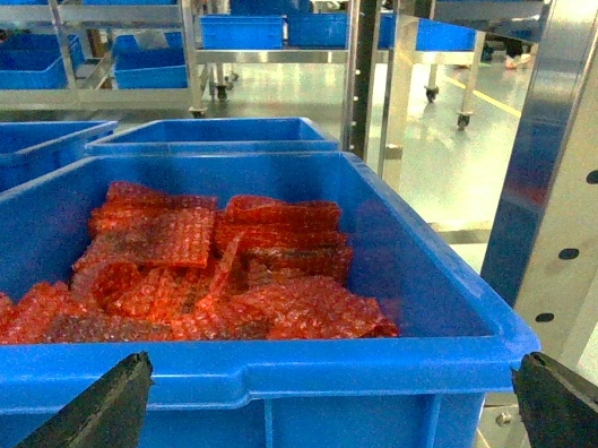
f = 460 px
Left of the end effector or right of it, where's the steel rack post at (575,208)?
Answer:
right
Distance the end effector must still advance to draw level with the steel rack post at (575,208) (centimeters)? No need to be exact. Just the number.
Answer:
17
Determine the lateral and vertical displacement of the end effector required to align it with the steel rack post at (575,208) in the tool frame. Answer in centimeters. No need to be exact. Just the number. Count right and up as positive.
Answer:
(15, -3)
